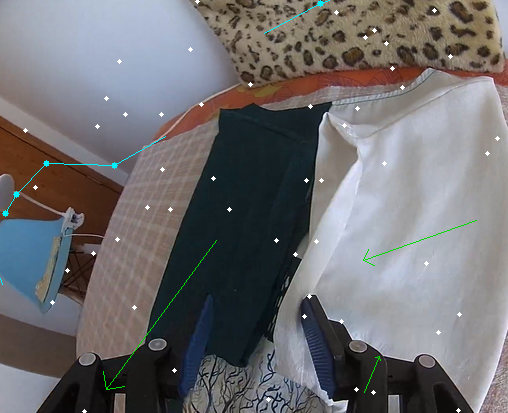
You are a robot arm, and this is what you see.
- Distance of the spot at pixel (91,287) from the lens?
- about 40.2 cm
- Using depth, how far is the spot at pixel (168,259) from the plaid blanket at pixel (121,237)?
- about 19.9 cm
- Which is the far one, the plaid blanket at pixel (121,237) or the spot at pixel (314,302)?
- the plaid blanket at pixel (121,237)
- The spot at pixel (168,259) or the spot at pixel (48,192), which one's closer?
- the spot at pixel (168,259)
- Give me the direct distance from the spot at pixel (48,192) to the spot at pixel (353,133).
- about 163.9 cm
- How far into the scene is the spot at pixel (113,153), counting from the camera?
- about 128.1 cm
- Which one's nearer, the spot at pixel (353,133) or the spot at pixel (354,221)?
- the spot at pixel (354,221)
